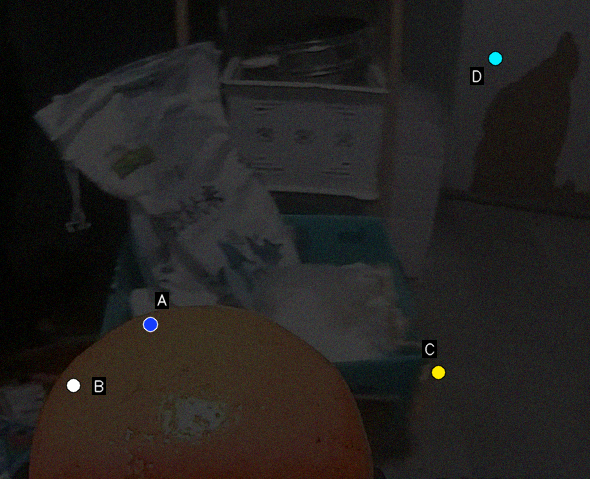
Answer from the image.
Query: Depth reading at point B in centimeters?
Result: 9.1
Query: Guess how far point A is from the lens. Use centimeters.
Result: 9.9
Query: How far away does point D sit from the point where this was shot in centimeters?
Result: 146.6
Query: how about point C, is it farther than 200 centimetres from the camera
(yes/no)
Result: No.
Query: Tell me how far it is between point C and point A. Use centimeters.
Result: 103.3
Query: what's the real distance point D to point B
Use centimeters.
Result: 161.3
